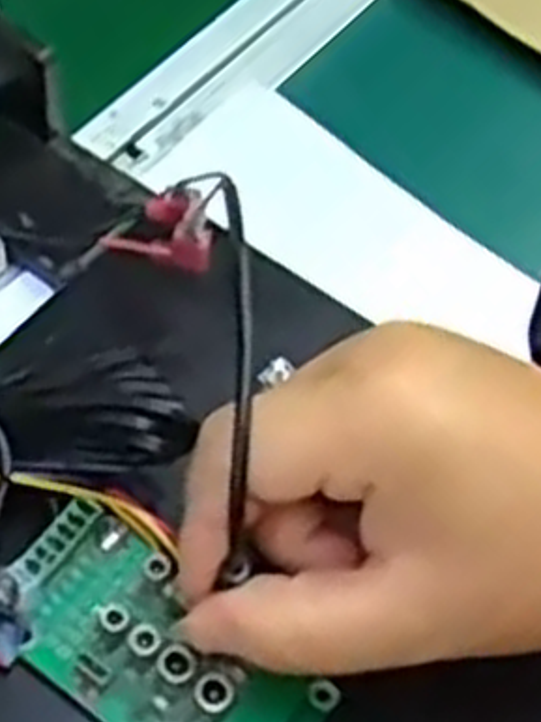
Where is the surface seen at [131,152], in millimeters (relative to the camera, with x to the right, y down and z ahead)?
(-51, -77, 494)

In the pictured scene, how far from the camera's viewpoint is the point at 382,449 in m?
0.270

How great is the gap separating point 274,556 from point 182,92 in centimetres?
25.2

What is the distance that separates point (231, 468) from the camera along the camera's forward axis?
10.92 inches

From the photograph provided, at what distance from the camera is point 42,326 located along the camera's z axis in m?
0.372

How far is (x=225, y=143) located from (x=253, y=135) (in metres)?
0.011

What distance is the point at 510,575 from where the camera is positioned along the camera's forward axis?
0.277 metres

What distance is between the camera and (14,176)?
45.9cm

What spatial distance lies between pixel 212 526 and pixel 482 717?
102 millimetres

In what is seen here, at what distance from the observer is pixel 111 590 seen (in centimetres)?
32.7

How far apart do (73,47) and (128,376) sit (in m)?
0.647

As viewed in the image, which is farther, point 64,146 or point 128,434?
point 64,146

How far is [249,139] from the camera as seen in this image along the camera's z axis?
0.487 metres

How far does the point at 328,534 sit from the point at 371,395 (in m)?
0.043

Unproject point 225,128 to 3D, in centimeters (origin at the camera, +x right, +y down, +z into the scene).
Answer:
(-1.6, -8.5, 49.0)

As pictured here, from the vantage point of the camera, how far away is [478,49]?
0.529 m

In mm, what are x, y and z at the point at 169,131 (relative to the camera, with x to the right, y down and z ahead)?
(-37, -84, 494)

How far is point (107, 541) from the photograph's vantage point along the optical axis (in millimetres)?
334
